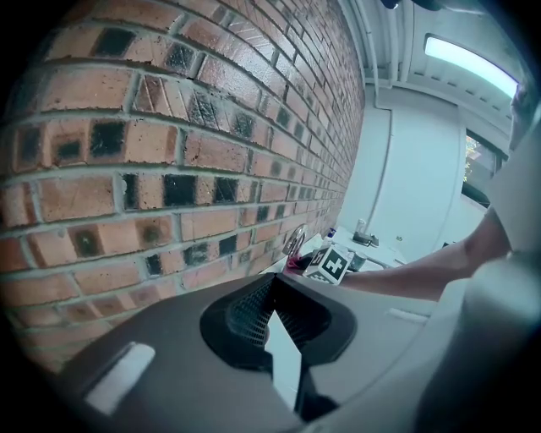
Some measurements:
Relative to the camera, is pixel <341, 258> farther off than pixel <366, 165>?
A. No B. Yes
A
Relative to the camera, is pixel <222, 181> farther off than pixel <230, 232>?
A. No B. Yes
A
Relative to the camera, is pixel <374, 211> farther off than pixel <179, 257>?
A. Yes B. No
A
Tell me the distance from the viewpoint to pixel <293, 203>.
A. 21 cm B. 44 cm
B
